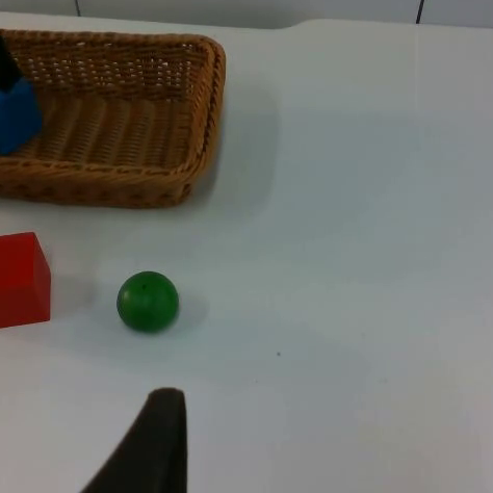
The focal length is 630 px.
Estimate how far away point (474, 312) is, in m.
0.456
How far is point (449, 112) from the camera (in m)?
0.601
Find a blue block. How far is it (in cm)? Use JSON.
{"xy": [1, 119], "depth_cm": 54.3}
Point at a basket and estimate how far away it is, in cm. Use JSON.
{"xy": [130, 103], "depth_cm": 61.5}
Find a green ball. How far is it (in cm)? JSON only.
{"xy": [149, 301], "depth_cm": 43.7}
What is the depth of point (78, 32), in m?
0.605
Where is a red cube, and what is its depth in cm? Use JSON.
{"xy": [7, 274], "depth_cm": 43.7}
